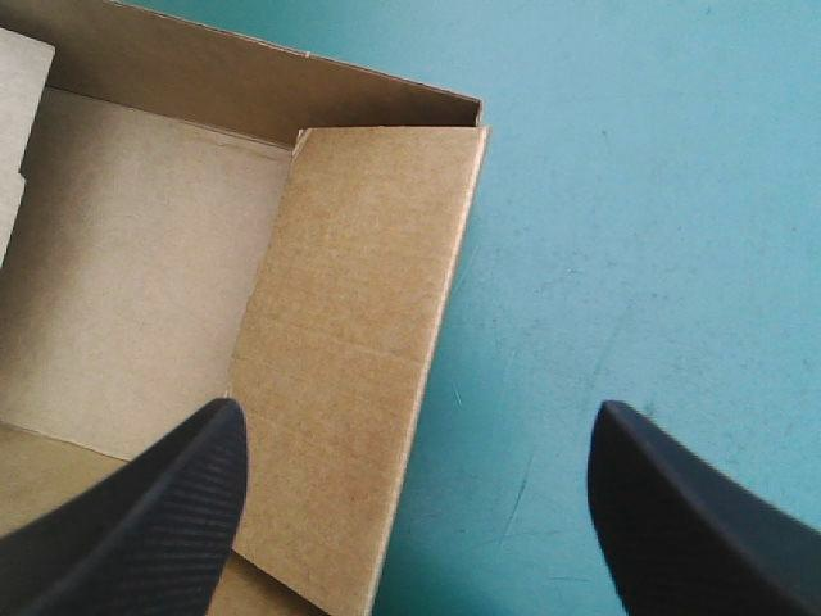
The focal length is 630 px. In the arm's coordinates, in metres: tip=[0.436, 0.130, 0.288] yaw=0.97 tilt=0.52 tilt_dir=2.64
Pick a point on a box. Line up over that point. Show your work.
Box: at (244, 212)
Going straight down, the gripper lands at: (432, 402)
Offset right in the image ≈ -0.100 m
Offset up in the image ≈ 0.096 m
Image right, in the arm's axes = (cos(yaw), sin(yaw)) = (cos(0.97), sin(0.97)) = (0.565, 0.825)
Image up, in the arm's axes = (-sin(yaw), cos(yaw)) = (-0.825, 0.565)
Move = offset right × image right + offset up × image up = -0.100 × (0.565, 0.825) + 0.096 × (-0.825, 0.565) = (-0.136, -0.028) m
Goal = tip + move = (0.436, 0.130) + (-0.136, -0.028) = (0.300, 0.102) m
Distance to move = √((-0.136)² + (-0.028)²) = 0.139 m
Lined up to begin with (within 0.02 m)? 0.139 ≥ 0.02, so no
